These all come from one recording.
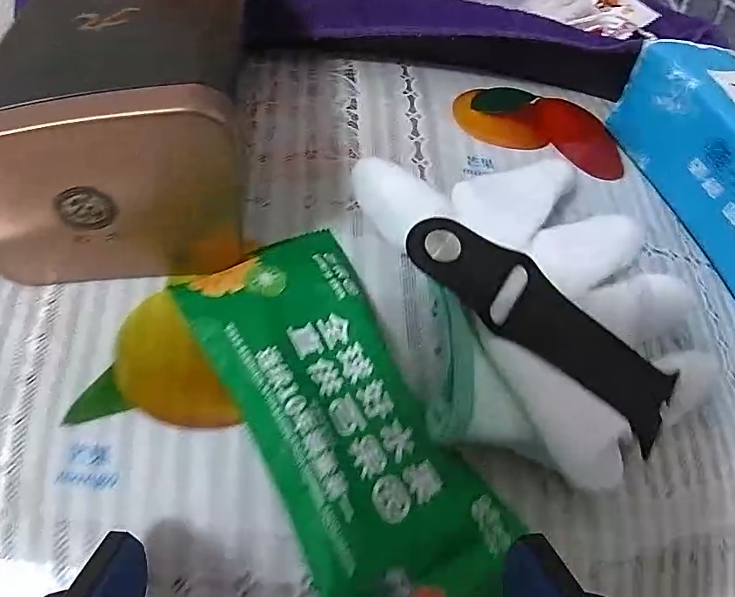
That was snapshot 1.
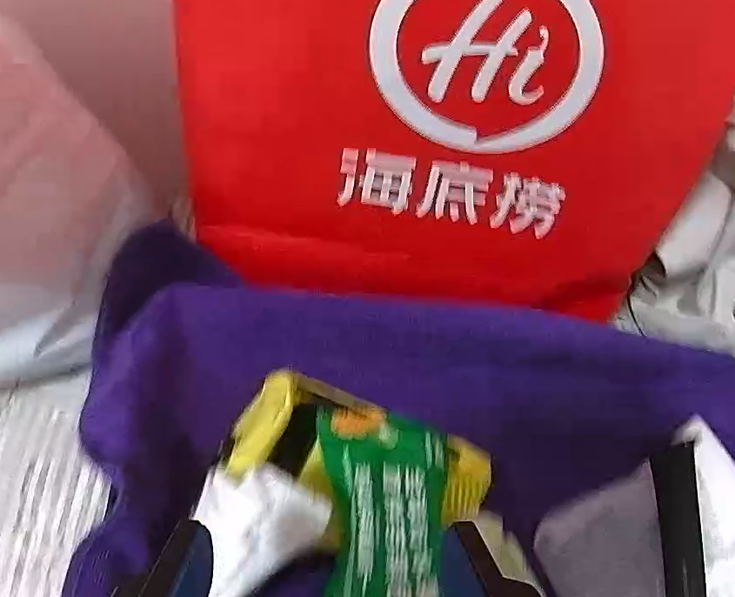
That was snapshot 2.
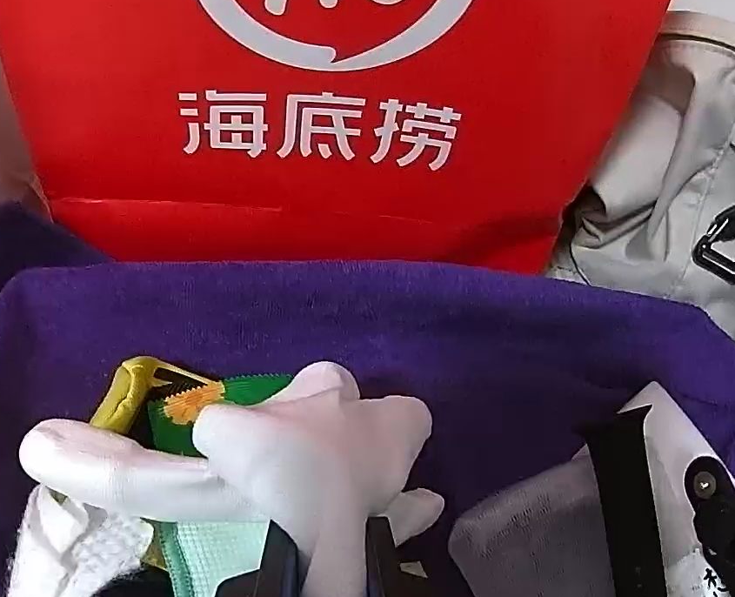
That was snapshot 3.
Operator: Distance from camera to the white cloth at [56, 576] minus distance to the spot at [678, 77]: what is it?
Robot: Approximately -9.7 centimeters.
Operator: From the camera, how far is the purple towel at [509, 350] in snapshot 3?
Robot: Approximately 23.5 centimeters.
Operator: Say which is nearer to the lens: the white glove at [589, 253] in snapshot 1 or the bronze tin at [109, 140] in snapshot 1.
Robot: The bronze tin.
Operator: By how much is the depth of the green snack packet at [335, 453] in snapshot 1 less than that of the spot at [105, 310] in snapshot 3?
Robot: 6.3 centimeters.
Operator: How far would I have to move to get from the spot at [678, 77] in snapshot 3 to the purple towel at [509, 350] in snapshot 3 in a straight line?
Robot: Approximately 15.5 centimeters.
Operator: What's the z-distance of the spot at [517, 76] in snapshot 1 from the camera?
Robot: Approximately 24.7 centimeters.
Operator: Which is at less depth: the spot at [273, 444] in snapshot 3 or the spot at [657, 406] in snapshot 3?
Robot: The spot at [273, 444] in snapshot 3.
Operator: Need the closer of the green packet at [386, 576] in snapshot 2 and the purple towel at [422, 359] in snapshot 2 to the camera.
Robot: The green packet.
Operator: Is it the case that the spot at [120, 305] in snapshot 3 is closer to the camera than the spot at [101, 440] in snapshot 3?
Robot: No.
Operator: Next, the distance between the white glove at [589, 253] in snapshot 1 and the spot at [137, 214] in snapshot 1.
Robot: Approximately 13.5 centimeters.
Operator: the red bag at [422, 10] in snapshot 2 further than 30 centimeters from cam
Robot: No.
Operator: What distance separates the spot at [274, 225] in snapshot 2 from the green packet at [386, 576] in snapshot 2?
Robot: Approximately 15.8 centimeters.
